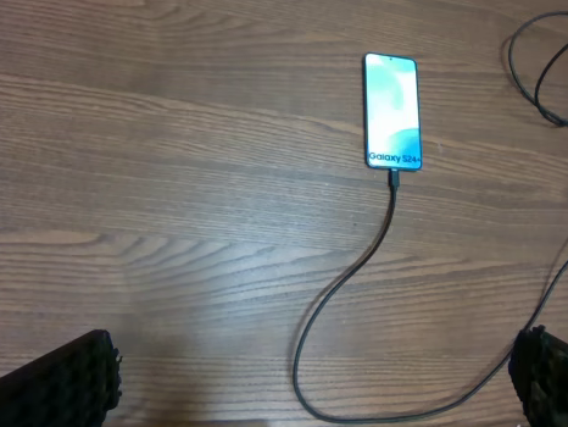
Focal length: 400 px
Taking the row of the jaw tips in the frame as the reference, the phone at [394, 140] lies above it.
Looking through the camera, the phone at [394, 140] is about 50.6 centimeters away.
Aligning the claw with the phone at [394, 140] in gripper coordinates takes 11.1 centimeters to the right and 6.8 centimeters down.
